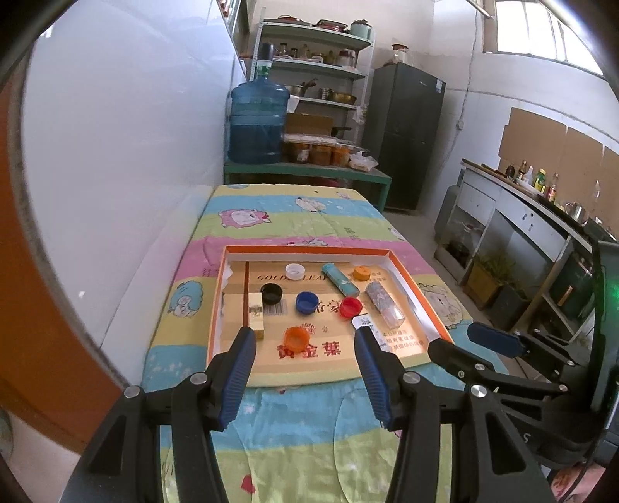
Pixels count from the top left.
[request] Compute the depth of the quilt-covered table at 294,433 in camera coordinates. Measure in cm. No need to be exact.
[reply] 19 centimeters
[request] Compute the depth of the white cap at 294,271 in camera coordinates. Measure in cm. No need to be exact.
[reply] 37 centimeters
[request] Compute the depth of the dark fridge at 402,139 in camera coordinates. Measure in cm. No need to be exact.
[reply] 177 centimeters
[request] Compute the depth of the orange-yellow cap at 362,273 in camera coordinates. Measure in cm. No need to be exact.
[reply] 39 centimeters
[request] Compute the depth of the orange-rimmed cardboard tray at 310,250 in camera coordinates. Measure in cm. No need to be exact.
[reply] 40 centimeters
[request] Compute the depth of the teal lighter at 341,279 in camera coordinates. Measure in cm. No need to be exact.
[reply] 36 centimeters
